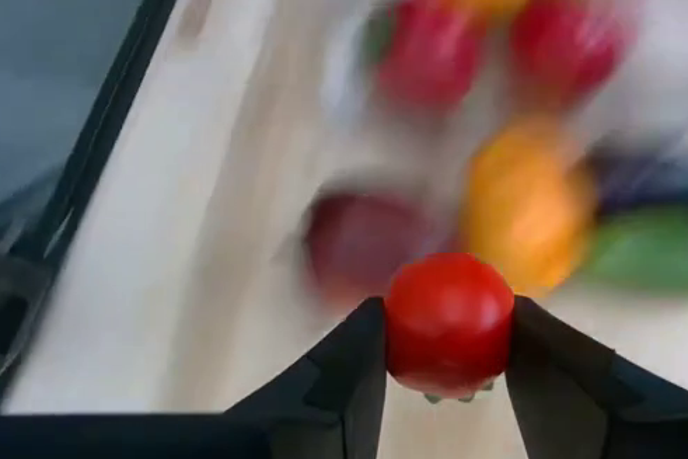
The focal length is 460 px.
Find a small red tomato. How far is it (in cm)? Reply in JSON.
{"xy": [449, 301], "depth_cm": 9.6}
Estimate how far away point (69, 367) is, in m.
0.22
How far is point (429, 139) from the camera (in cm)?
27.9
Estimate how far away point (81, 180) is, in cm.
24.8
